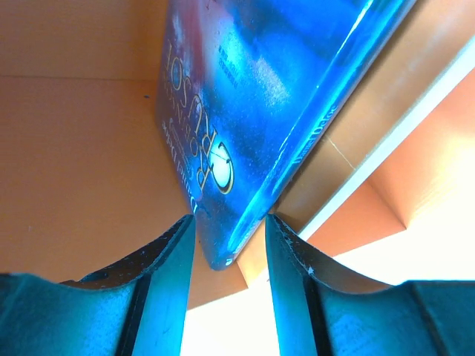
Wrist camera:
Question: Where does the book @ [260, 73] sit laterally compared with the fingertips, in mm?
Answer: 13 mm to the right, approximately.

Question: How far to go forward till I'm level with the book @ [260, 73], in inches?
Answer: About 1 in along the axis.

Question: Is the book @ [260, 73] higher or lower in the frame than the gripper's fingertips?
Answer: In the frame, the book @ [260, 73] appears higher than the gripper's fingertips.

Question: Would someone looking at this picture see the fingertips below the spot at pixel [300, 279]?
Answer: No.

